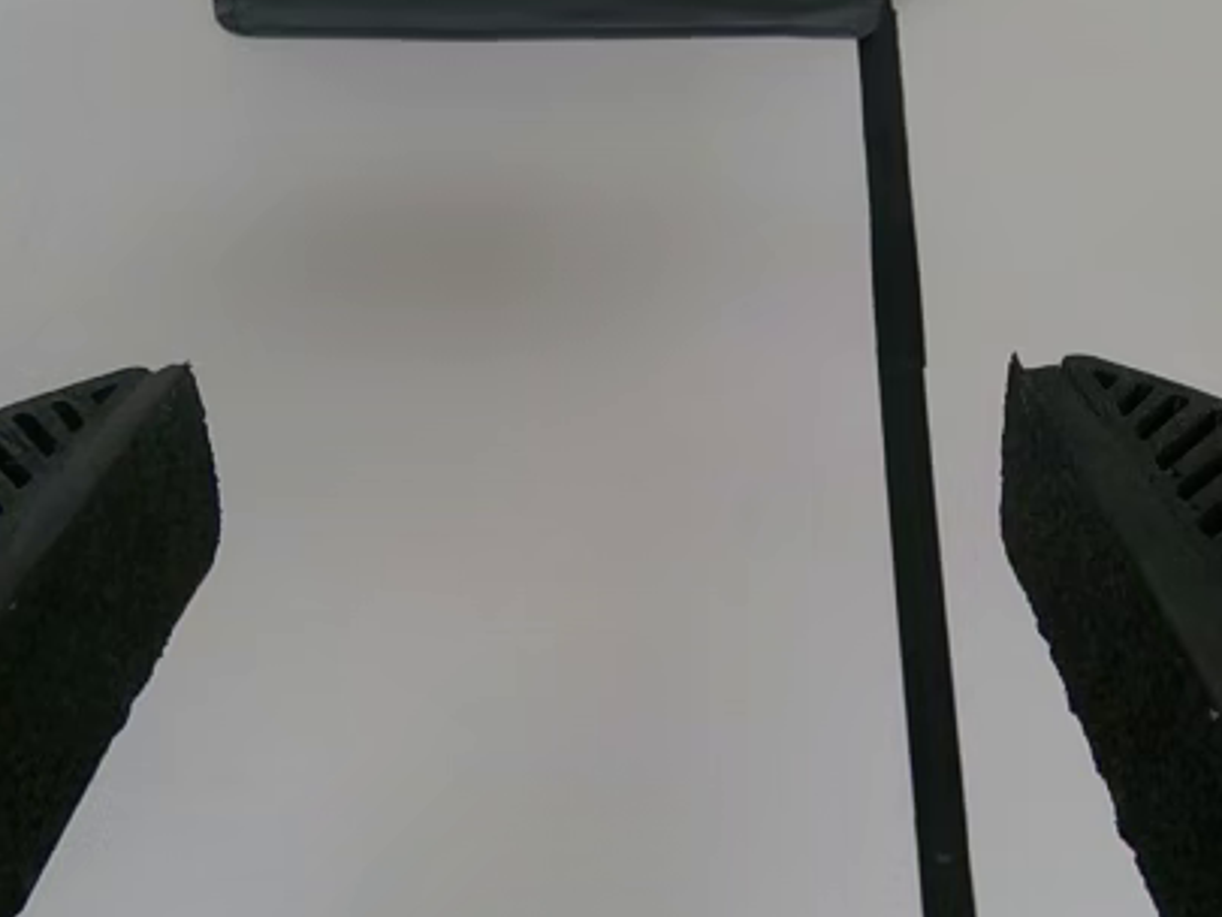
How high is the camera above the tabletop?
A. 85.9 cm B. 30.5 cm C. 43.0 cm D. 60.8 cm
C
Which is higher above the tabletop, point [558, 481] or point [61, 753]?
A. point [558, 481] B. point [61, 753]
B
